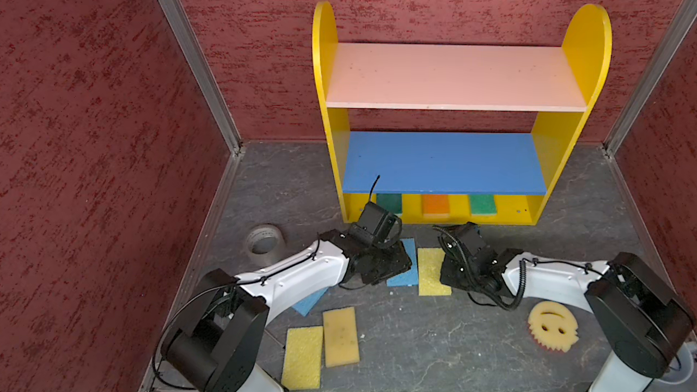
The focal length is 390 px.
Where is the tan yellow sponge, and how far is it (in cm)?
(340, 330), 84.9 cm
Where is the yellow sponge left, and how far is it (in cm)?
(302, 359), 81.8 cm
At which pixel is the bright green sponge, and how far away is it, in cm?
(482, 204), 105.6 cm
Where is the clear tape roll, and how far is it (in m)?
(262, 239), 1.008 m
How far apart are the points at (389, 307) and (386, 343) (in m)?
0.081
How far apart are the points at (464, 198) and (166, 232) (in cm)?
73.8
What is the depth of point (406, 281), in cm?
92.8
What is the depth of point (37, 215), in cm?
60.0
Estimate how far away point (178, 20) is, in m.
0.938
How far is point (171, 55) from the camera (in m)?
0.953
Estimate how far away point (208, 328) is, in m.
0.475
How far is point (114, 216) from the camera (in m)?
0.758
